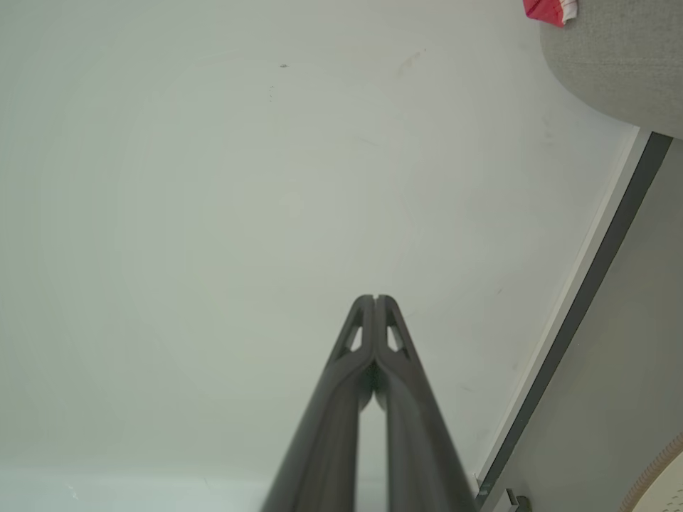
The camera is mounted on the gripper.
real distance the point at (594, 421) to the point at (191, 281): 805 mm
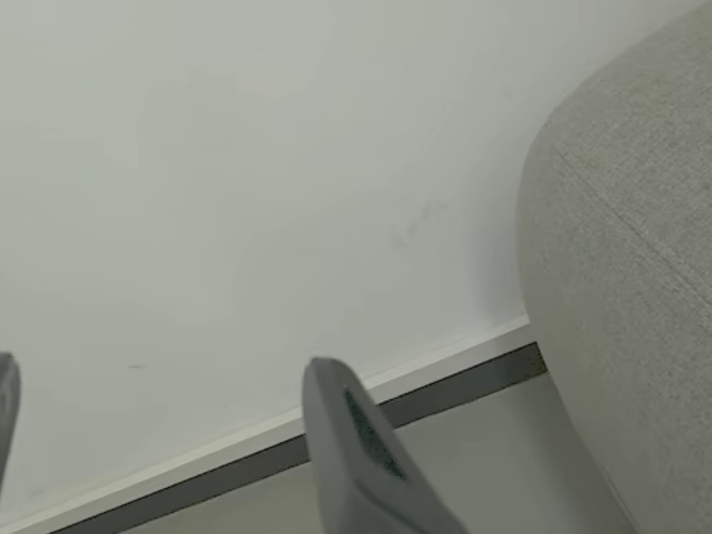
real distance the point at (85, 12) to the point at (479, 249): 379 mm
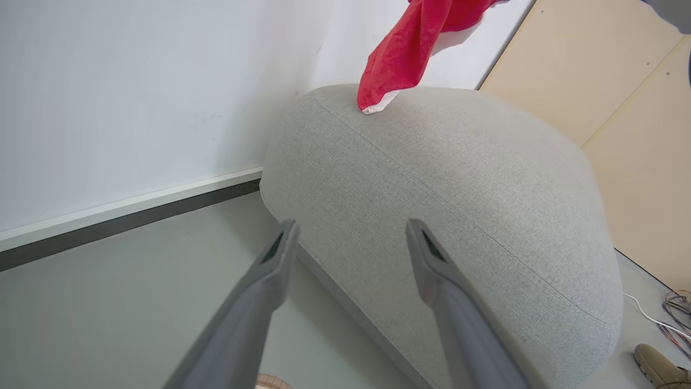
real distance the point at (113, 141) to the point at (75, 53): 126 mm
